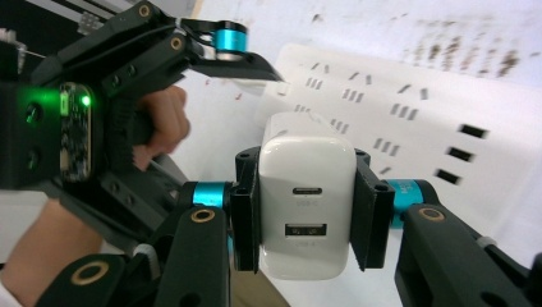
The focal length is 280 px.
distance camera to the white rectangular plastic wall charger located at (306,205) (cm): 9.0
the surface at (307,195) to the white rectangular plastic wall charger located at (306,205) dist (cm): 0.4
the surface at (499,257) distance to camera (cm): 6.2
